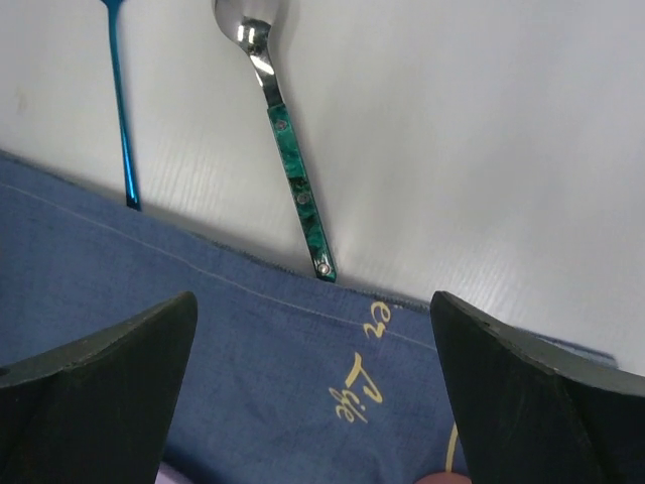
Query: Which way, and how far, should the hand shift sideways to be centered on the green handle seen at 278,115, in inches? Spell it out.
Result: left one inch
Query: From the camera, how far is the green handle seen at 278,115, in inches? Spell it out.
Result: nine inches
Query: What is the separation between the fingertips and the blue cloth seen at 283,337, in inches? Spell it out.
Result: five inches
